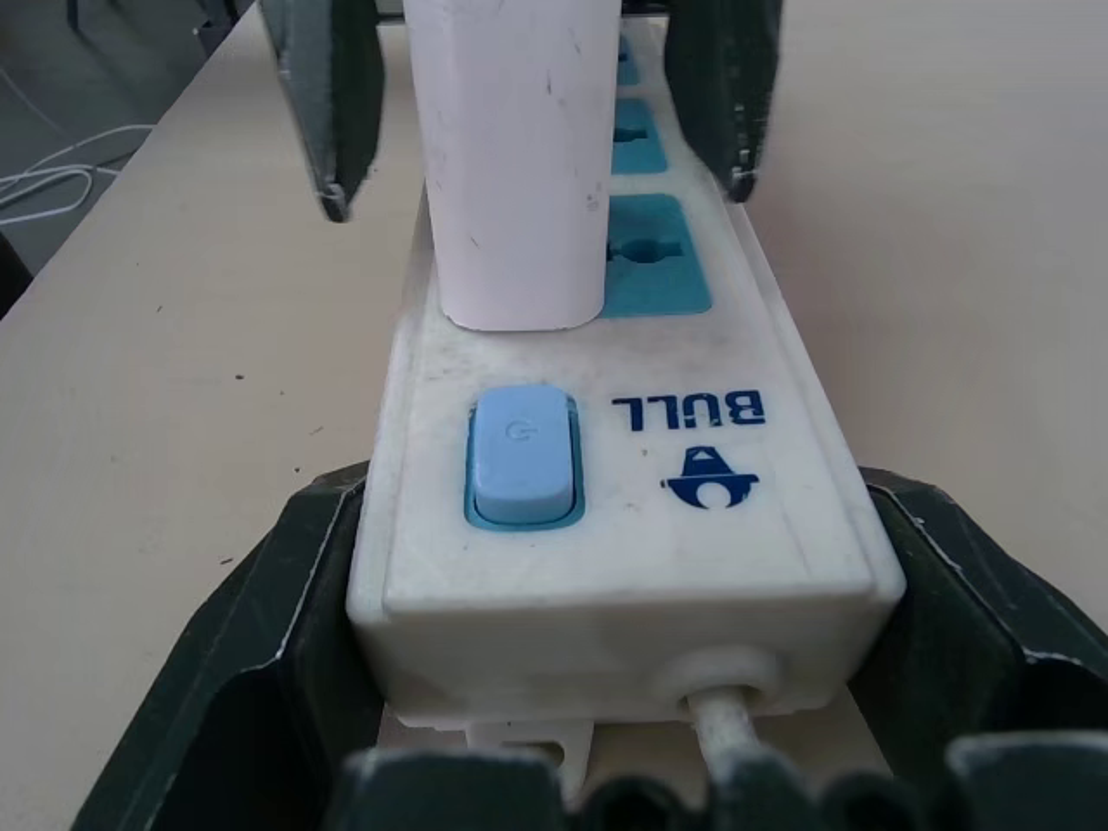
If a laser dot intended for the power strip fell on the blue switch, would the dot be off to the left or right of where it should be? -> Left
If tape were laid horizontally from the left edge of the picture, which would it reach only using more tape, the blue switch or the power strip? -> The power strip
